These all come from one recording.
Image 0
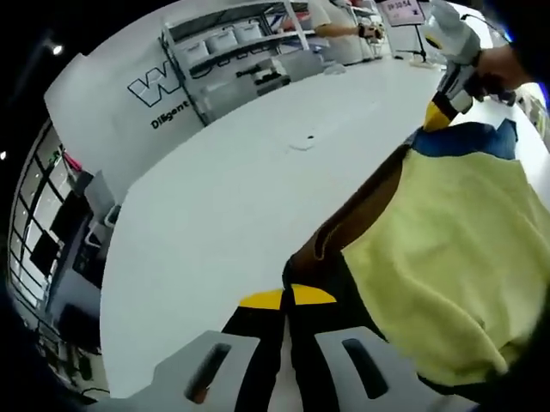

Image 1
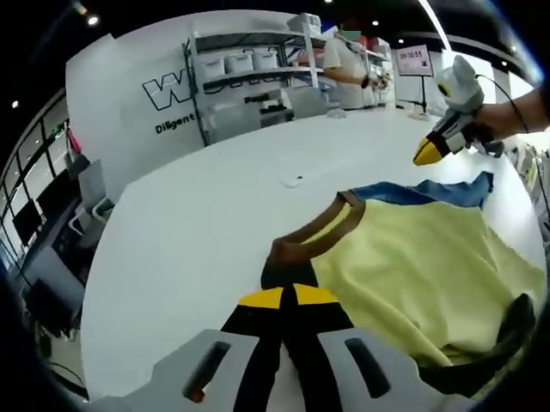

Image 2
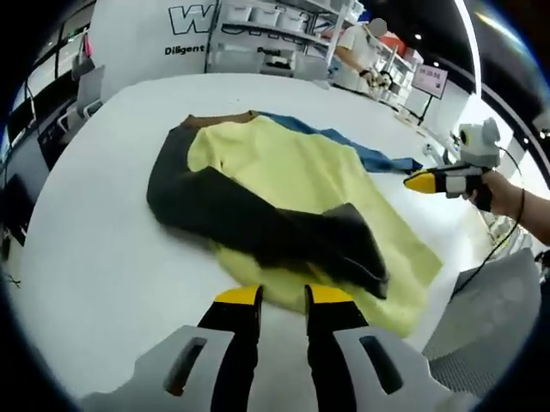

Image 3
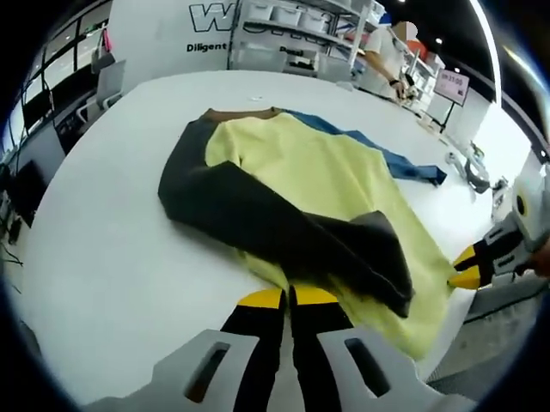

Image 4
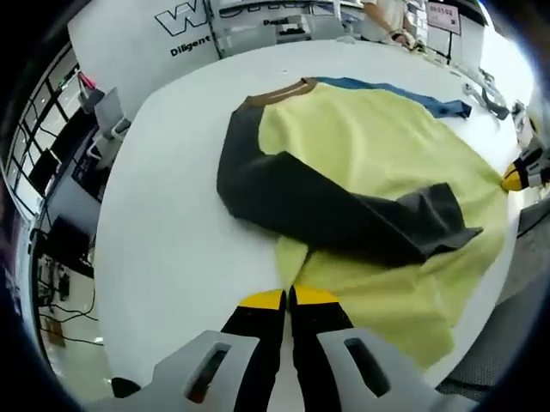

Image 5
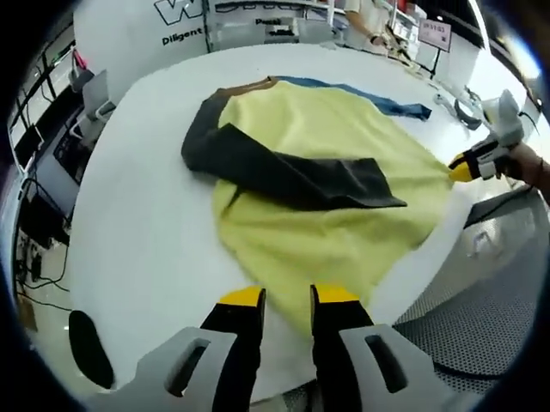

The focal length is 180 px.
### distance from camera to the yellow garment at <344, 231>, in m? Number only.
0.161

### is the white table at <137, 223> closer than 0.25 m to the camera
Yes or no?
yes

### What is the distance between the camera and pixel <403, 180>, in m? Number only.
0.200

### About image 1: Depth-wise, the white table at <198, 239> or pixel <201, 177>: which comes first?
white table at <198, 239>

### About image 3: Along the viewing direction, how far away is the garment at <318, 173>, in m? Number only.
0.214

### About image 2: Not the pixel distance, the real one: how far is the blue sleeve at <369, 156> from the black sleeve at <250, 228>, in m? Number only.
0.306

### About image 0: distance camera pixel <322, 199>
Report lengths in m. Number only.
0.181

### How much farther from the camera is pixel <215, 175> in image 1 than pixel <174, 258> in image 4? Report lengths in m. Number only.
0.294

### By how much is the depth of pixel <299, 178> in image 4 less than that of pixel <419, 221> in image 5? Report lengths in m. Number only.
0.039

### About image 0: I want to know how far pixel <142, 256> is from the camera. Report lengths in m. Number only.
0.220

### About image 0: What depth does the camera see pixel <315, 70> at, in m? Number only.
1.821

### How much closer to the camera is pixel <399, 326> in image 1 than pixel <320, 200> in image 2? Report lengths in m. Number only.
0.117

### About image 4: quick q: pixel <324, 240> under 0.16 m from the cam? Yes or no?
yes

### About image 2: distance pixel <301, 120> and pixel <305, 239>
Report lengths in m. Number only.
0.350

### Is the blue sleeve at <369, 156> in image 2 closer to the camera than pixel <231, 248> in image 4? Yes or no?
no

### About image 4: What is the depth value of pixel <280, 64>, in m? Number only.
0.424

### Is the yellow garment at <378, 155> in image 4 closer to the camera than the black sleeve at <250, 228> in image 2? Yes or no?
no

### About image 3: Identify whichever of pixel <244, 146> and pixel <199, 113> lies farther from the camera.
pixel <199, 113>

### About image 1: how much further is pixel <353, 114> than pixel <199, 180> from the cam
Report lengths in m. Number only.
0.565

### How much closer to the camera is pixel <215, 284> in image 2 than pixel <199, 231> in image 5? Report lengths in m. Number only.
0.035

